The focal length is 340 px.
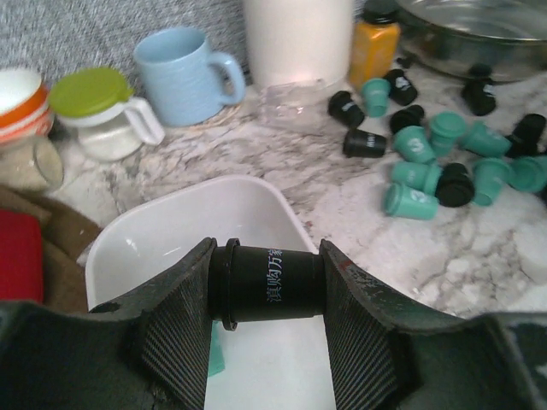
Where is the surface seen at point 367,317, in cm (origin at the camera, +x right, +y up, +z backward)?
(2.0, -2.4, -7.1)

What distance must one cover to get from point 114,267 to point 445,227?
0.305m

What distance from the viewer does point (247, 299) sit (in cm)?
12.5

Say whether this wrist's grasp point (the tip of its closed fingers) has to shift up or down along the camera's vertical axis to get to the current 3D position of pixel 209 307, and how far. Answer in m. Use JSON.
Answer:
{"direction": "down", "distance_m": 0.018}

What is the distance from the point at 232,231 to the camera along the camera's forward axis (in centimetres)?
33.0

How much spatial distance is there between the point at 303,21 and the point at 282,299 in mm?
334

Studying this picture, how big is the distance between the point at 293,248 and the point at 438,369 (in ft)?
0.767

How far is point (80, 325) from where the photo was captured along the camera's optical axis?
0.044 m

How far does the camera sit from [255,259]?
0.131 m

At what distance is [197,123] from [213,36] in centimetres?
15.9

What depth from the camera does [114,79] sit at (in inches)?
14.46

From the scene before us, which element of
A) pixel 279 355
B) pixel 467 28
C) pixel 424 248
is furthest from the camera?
pixel 467 28

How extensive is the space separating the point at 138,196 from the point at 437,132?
331mm

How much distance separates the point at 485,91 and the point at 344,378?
0.434m

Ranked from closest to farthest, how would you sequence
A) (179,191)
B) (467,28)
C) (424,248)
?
(179,191) < (424,248) < (467,28)

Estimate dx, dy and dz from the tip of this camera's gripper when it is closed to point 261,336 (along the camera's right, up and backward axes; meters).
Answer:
(-0.004, -0.089, -0.124)

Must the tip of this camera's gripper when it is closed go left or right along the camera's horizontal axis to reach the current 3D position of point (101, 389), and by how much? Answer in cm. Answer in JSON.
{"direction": "left", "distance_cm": 2.1}

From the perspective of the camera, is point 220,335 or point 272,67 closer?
point 220,335

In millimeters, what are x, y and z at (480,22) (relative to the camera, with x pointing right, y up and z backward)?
(333, 295, -531)

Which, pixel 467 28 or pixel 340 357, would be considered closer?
pixel 340 357

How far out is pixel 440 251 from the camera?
1.019 feet

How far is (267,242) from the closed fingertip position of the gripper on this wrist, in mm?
176

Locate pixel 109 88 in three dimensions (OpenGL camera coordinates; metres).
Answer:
(-0.176, 0.127, -0.357)

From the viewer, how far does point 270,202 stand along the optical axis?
0.949 feet

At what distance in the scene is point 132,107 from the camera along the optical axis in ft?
1.186

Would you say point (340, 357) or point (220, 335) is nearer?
point (340, 357)

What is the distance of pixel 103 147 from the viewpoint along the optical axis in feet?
1.297
